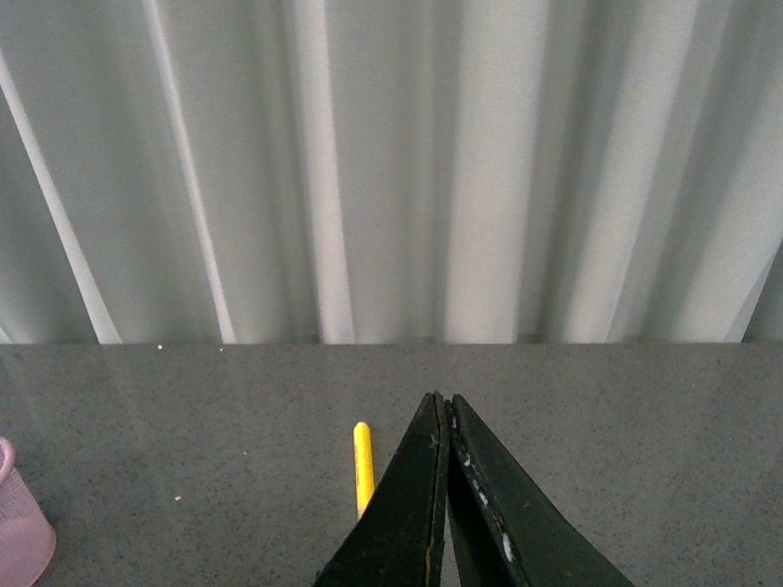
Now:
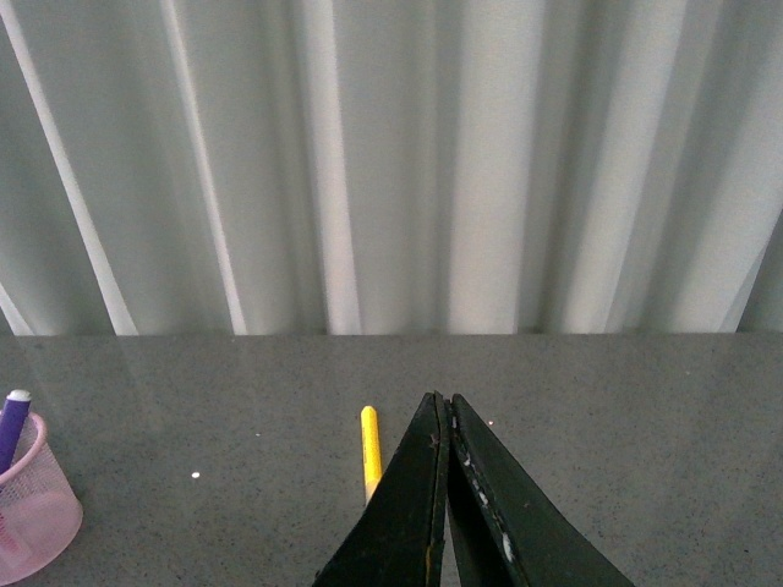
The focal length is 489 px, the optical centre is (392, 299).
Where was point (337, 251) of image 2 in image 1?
[329, 258]
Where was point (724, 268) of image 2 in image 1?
[731, 277]
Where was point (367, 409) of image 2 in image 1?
[360, 425]
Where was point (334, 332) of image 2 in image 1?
[327, 340]
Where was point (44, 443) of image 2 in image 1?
[12, 468]
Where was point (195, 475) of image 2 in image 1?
[177, 497]
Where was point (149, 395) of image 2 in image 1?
[132, 409]
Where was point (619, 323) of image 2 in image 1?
[622, 332]
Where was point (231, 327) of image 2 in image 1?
[220, 335]
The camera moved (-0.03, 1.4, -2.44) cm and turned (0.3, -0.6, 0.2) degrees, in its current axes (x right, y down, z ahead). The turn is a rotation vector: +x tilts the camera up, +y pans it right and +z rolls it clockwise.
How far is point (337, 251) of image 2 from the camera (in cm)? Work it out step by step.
Same point in image 1: (329, 258)
Lens distortion: small
With the camera's turn undone = (329, 258) rotated by (-0.3, 0.6, -0.2) degrees = (334, 261)
Parallax in y = 261 - 251 = 10 px
Pixels from centre = 261 - 299 = -38 px
Depth = (focal length * move down - pixels from centre * move ahead) / parallax = (489 * 1.4 - (-38) * (-2.44)) / 10 = (684.6 - 92.72) / 10 = 591.88 / 10 = 59.2 cm
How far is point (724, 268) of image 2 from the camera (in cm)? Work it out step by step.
Same point in image 1: (731, 277)
Lens distortion: small
With the camera's turn undone = (731, 277) rotated by (-0.3, 0.6, -0.2) degrees = (738, 278)
Parallax in x = 738 - 724 = 14 px
Pixels from centre = 738 - 392 = 346 px
Depth = (focal length * move right - pixels from centre * move ahead) / parallax = (489 * (-0.03) - 346 * (-2.44)) / 14 = (-14.67 - (-844.24)) / 14 = 829.57 / 14 = 59.3 cm
